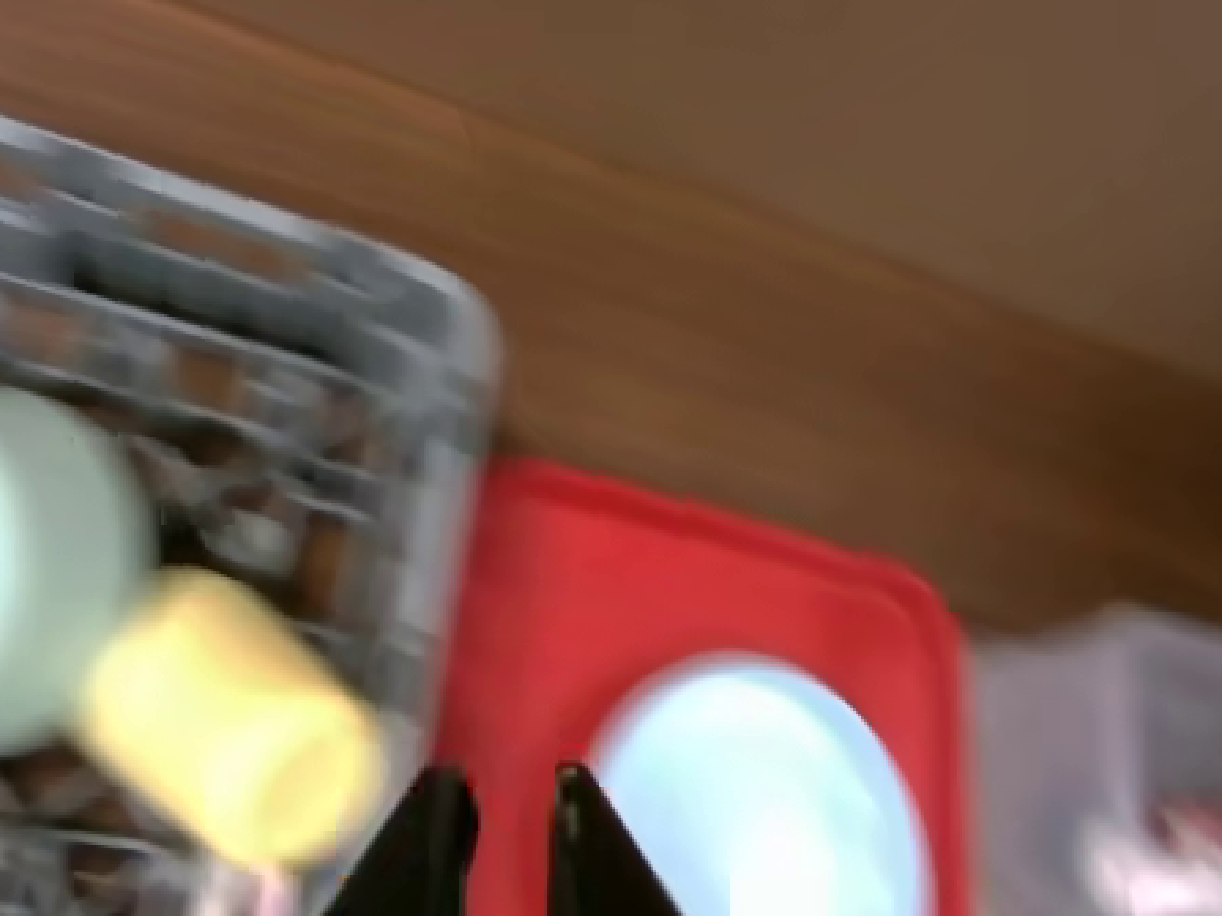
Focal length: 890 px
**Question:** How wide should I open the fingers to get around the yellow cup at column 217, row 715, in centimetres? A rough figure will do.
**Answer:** 6 centimetres

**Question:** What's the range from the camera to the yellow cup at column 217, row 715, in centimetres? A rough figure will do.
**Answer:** 25 centimetres

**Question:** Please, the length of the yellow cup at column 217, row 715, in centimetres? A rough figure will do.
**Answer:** 9 centimetres

